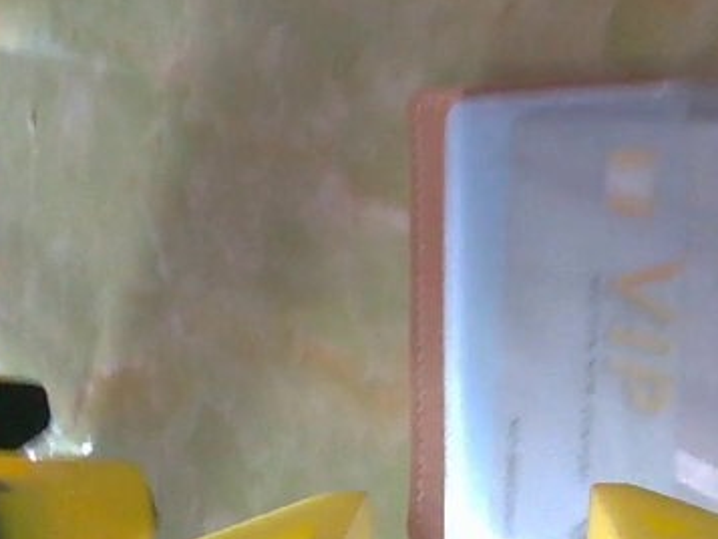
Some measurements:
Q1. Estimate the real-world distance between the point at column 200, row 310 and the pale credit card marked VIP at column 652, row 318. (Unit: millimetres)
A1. Approximately 159 mm

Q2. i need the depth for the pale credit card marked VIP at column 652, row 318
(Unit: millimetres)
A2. Approximately 128 mm

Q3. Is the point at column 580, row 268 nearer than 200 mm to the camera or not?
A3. Yes

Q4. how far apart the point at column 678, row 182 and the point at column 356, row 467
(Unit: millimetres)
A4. Approximately 116 mm

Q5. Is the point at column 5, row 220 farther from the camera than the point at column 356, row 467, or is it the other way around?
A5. The point at column 5, row 220

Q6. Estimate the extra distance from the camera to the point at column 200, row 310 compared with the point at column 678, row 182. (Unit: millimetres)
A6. Approximately 130 mm

